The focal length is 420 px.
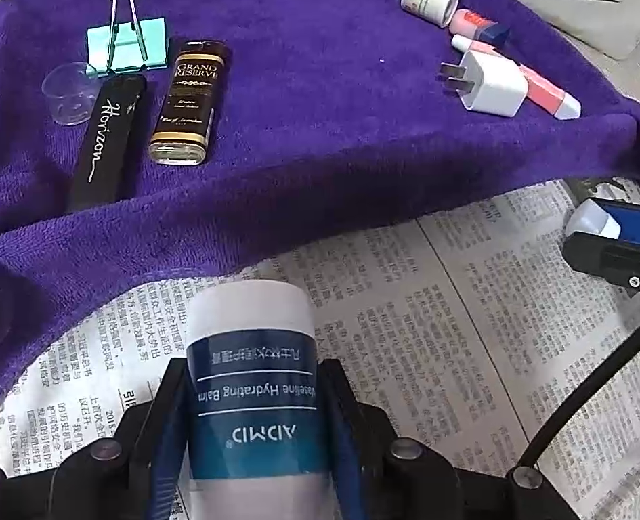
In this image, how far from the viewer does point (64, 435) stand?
0.104 meters

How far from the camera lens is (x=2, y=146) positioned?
0.122 metres

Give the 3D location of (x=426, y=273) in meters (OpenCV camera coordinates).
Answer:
(0.040, 0.005, 0.153)

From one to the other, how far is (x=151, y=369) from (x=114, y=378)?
0.013 meters

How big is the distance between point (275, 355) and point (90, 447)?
1.88 inches

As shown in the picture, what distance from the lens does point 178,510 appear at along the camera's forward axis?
3.96 inches

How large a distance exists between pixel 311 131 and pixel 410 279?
0.075 m

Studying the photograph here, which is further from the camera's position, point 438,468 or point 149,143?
point 149,143

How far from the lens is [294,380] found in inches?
3.78

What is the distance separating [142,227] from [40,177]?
63mm

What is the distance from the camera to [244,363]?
9.3 cm

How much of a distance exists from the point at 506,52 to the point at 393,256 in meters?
0.201

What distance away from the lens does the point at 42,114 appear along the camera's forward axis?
0.151 m

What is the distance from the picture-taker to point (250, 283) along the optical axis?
0.104m

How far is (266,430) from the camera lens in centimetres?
8.8

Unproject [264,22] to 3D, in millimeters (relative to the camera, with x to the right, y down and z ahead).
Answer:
(-28, -141, 215)

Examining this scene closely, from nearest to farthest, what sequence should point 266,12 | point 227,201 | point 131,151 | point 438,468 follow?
point 438,468 → point 227,201 → point 131,151 → point 266,12

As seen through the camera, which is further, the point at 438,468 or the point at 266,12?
the point at 266,12

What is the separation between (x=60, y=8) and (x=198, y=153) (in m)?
0.158

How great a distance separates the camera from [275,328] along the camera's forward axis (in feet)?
0.327

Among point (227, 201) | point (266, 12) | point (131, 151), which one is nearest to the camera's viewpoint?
point (227, 201)

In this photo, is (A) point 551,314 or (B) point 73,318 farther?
(A) point 551,314

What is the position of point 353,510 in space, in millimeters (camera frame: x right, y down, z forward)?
(8, 49, 72)
